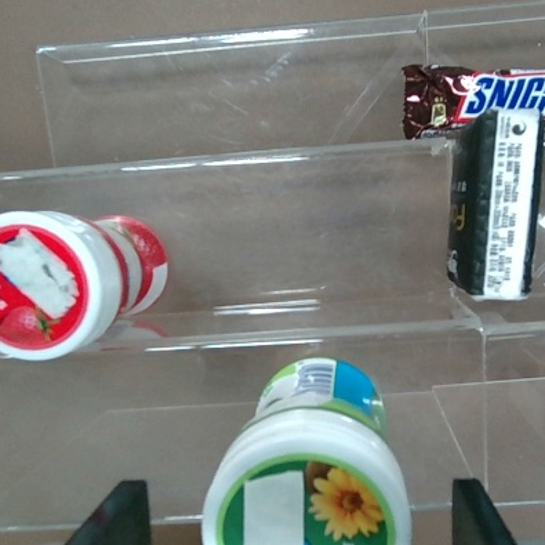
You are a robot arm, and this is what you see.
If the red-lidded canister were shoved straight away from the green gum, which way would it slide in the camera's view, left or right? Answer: left
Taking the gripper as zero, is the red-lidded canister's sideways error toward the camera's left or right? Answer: left
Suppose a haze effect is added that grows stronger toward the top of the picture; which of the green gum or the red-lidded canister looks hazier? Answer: the red-lidded canister
